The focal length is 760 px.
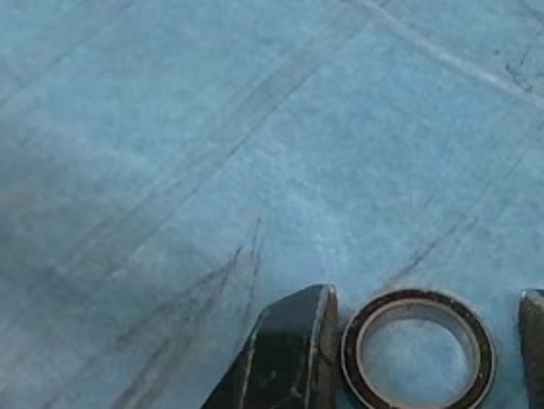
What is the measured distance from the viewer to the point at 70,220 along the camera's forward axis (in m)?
0.118

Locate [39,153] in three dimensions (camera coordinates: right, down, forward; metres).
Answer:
(-0.037, -0.008, 0.126)

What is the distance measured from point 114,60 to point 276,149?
0.036m

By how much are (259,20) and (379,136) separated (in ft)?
0.117

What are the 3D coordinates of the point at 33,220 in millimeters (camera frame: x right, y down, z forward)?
(-36, 3, 118)

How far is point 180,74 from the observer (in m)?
0.137

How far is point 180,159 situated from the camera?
0.125 metres

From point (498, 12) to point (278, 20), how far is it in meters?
0.043

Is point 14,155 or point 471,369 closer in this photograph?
point 471,369

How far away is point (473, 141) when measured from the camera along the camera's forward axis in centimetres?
12.5

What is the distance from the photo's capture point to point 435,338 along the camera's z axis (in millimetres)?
103

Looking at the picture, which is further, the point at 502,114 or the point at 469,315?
the point at 502,114

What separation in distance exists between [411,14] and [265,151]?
0.044m

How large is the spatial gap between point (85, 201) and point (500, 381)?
6.7 cm

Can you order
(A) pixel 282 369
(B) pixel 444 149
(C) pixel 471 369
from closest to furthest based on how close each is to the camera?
(A) pixel 282 369 → (C) pixel 471 369 → (B) pixel 444 149

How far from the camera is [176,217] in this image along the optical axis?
118 mm

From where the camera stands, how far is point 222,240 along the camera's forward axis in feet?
0.377

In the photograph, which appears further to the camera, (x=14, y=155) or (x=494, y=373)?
(x=14, y=155)

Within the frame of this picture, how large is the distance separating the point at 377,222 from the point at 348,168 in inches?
0.45

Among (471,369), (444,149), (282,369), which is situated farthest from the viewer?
(444,149)

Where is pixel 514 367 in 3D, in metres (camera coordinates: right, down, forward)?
(0.033, 0.022, 0.099)

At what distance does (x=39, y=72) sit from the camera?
0.452ft

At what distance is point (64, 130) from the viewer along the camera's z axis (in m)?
0.129
